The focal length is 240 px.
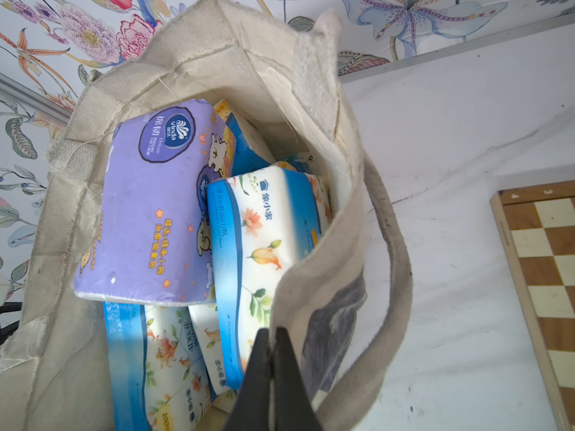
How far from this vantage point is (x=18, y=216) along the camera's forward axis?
59.6 cm

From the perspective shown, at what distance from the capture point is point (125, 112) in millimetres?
200

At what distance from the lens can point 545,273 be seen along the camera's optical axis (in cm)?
25.3

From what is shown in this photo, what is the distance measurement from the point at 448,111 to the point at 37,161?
0.973 meters

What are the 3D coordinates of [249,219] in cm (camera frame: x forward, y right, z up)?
(14.9, -2.4, -0.2)

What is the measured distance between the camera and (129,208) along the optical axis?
0.525 ft

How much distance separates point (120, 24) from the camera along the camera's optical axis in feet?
1.350

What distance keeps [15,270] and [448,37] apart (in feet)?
3.541

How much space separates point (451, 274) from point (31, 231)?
96.1 cm

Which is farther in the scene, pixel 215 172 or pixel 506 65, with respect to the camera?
pixel 506 65

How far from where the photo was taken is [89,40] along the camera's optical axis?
447 mm

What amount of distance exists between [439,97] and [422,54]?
97 mm

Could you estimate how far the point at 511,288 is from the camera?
11.15 inches

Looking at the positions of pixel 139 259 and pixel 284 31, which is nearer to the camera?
pixel 284 31

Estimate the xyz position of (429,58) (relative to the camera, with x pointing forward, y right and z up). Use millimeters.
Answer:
(389, 222, 231)

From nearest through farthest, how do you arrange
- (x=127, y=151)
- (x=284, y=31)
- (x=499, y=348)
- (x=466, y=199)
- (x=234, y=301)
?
(x=284, y=31), (x=234, y=301), (x=127, y=151), (x=499, y=348), (x=466, y=199)

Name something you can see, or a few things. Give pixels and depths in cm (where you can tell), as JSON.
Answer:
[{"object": "wooden chessboard", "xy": [569, 280]}, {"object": "lilac pack", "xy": [153, 209], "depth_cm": 15.5}]

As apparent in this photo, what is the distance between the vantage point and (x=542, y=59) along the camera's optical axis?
32.5 cm
